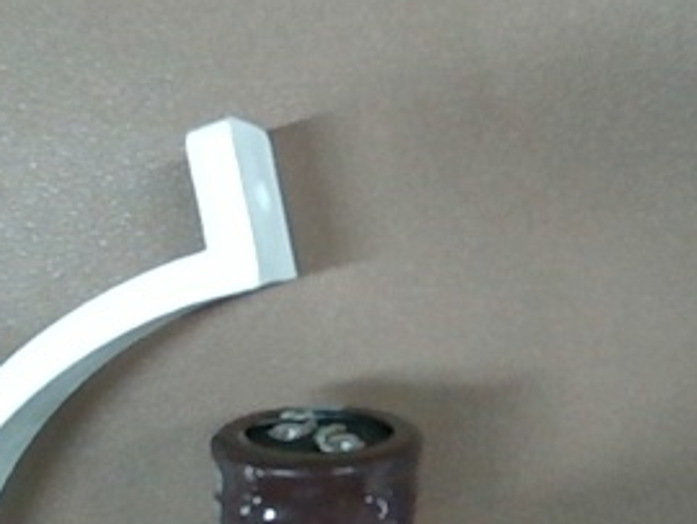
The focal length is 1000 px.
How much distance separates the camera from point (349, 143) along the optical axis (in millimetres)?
168

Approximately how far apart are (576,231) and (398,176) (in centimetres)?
3.1

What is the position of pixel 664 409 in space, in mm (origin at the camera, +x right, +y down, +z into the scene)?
(53, 25, 166)

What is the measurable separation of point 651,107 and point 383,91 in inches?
1.73

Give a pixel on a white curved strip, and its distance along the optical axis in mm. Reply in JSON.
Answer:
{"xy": [42, 409], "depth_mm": 166}

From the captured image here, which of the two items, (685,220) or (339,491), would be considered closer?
(339,491)

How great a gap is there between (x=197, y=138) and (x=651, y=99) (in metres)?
0.07

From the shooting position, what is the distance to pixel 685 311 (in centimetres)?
16.5

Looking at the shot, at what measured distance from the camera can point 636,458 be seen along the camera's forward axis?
0.17m

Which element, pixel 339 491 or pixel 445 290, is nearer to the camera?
pixel 339 491

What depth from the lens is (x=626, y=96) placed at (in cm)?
16.3

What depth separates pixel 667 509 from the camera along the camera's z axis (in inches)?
6.61

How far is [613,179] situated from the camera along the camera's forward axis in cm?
16.4

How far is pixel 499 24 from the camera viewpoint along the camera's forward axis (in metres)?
0.16

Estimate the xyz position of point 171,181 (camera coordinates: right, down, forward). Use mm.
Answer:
(-30, -14, 172)

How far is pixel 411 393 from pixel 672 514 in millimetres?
49

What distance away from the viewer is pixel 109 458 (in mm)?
178
